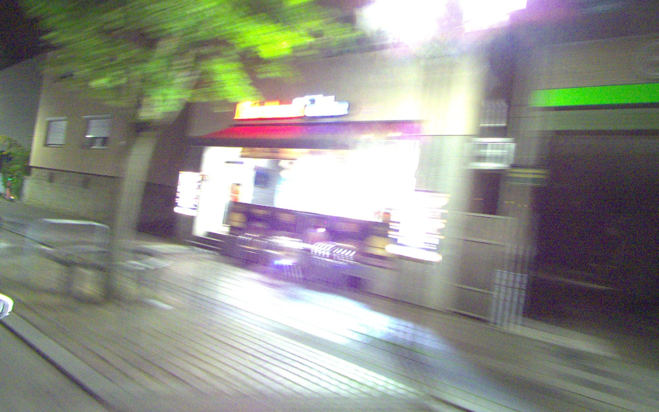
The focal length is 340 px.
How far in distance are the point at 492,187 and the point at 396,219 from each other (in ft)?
20.1

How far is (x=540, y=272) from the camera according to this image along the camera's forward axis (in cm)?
1882

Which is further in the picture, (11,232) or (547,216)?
(547,216)

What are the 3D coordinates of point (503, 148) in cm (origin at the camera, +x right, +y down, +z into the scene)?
(335, -124, 658)

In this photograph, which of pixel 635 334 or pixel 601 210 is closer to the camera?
pixel 635 334

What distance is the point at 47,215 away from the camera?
42.8 ft

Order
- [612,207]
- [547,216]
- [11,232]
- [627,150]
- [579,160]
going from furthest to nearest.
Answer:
1. [547,216]
2. [612,207]
3. [11,232]
4. [579,160]
5. [627,150]

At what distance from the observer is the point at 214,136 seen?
829 centimetres

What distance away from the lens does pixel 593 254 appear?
3739cm

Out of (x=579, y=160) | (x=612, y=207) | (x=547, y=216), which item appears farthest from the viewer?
(x=547, y=216)

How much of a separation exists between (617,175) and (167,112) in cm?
909

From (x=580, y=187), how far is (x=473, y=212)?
4.23 meters

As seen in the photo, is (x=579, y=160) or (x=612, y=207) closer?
(x=579, y=160)

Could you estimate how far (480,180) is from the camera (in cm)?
805

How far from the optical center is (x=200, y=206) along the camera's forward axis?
10.2 meters

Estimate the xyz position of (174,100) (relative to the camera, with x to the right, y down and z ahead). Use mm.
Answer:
(-1987, -1396, 4299)

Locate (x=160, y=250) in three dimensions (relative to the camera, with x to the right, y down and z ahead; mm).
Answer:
(-4462, 877, 8854)

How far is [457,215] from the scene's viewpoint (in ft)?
21.2

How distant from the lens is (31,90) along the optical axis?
72.4 feet

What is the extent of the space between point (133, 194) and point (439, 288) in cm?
528

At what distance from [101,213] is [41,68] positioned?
938 centimetres

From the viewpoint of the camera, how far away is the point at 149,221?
1362 cm

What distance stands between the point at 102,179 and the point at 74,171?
7.73ft
